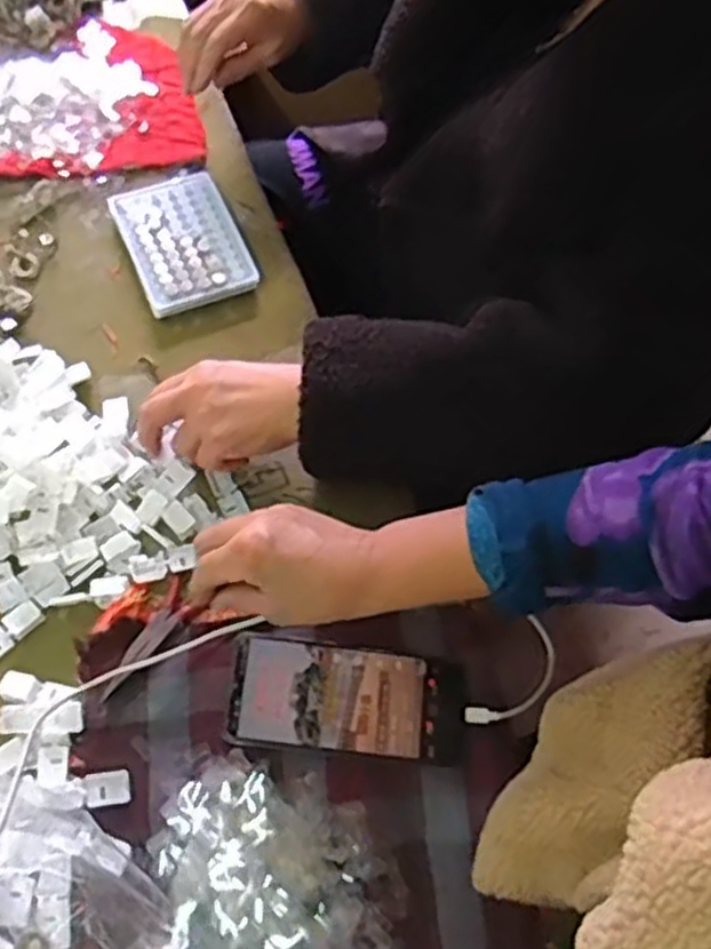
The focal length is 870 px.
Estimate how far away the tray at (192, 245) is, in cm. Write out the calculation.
Edge pixels: (159, 182), (210, 304)
Actual size across the view ≈ 11.6 cm
Size in the image = √((210 − 159)² + (304 − 182)²) = 132 px
Depth = focal length × actual size / size in the image = 870 × 11.6 / 132 = 76.5 cm
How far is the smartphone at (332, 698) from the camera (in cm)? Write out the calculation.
Edge pixels: (233, 688), (462, 711)
Actual size across the view ≈ 15.6 cm
Size in the image = √((462 − 233)² + (711 − 688)²) = 230 px
Depth = focal length × actual size / size in the image = 870 × 15.6 / 230 = 59.0 cm
